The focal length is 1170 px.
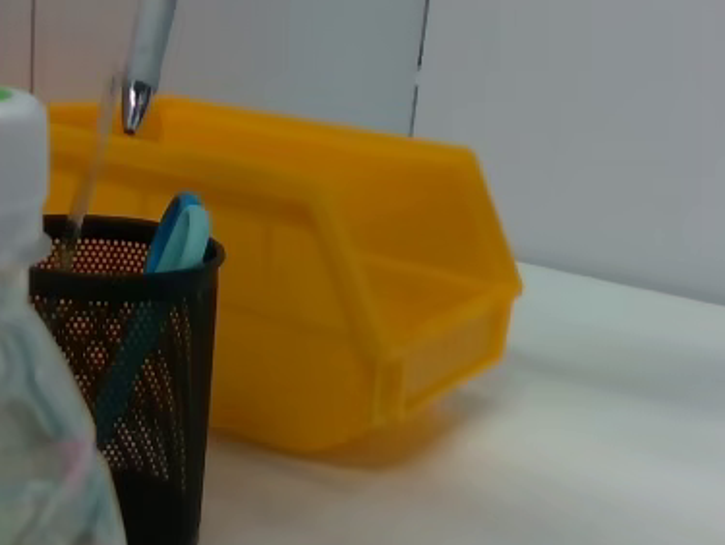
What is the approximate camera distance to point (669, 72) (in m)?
0.817

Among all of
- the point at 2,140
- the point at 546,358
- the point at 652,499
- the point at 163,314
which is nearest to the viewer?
the point at 2,140

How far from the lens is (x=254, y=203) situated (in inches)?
17.83

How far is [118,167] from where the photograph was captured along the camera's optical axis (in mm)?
482

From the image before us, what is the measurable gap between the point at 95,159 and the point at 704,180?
1.583 ft

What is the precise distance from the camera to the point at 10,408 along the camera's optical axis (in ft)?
0.463

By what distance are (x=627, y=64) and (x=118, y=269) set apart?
51.1 cm

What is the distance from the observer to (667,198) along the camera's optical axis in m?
0.834

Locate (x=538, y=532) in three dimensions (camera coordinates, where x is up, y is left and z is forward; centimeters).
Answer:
(-9.8, -6.6, 44.4)

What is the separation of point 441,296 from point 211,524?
18.3 centimetres

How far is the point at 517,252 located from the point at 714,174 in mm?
151

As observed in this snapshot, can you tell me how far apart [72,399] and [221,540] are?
271mm

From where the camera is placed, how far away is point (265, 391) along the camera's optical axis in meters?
0.476

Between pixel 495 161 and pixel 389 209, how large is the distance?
0.326m

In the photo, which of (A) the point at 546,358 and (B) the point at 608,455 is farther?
(A) the point at 546,358

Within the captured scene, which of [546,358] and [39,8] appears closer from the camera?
[39,8]

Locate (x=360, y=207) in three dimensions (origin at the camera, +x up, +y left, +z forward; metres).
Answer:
(0.032, 0.001, 0.576)

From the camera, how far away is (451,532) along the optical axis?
0.436 m

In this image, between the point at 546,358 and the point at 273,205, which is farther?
the point at 546,358

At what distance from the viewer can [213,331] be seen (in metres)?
0.383

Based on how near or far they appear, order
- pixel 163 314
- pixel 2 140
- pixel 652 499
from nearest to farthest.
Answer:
pixel 2 140 < pixel 163 314 < pixel 652 499

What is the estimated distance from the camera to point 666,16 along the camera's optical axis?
2.656 feet

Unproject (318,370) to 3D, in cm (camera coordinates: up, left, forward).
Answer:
(-3.8, 1.7, 45.9)
